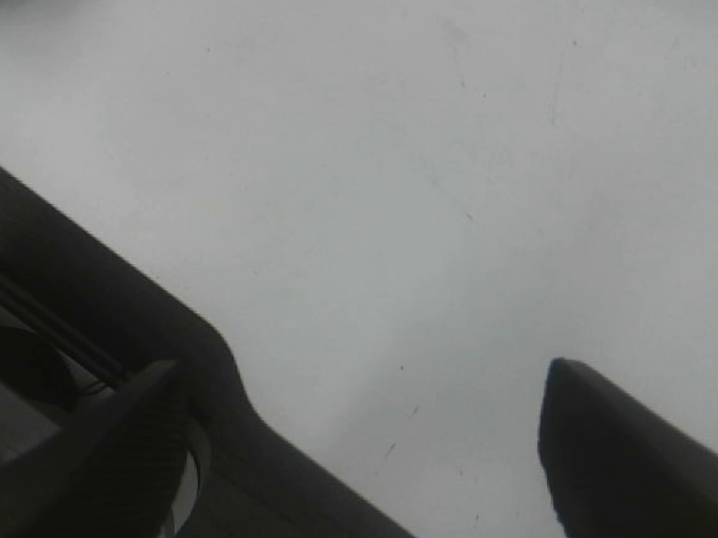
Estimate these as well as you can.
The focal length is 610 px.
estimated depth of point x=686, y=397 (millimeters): 367
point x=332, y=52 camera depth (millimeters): 361
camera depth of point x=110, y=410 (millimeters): 96
